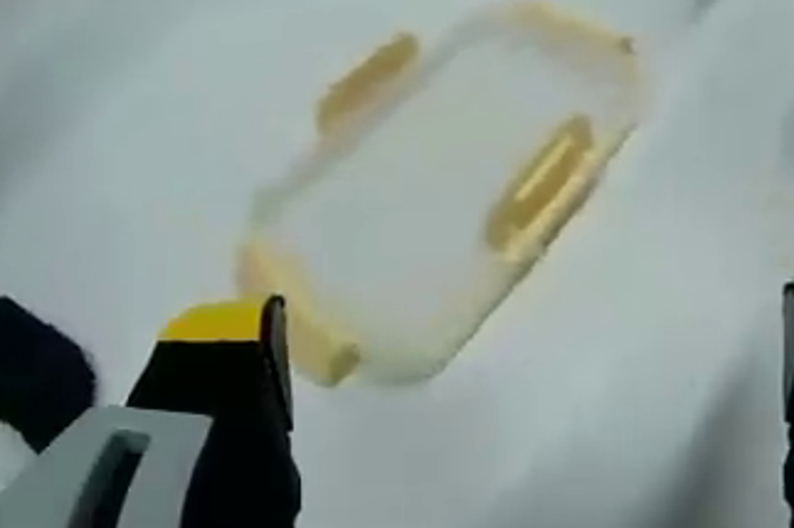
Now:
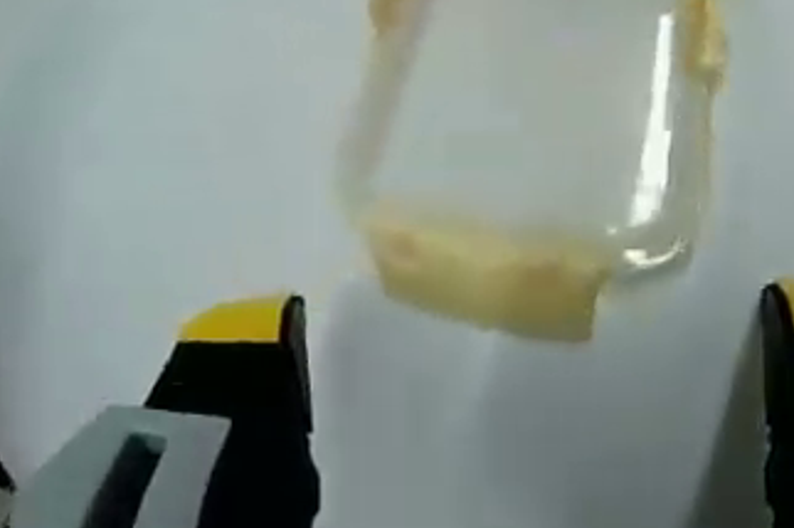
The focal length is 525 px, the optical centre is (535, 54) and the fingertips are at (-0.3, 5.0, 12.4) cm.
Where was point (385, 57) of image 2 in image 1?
[317, 154]
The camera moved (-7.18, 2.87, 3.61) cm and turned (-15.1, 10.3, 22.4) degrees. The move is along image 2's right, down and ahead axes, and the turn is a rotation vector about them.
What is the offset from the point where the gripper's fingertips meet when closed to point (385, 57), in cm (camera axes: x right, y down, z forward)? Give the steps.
In image 1: (317, 154)
Lens distortion: too large to triangulate
Depth by eye ~ 17.9 cm
Right of the camera ~ -5.3 cm
Down from the camera ~ 0.1 cm
Offset = (right, down, depth) - fingertips = (-5.3, 0.1, 17.9) - (-0.3, 5.0, 12.4) = (-5.0, -4.9, 5.5) cm
Is that point where the fingertips would close? no
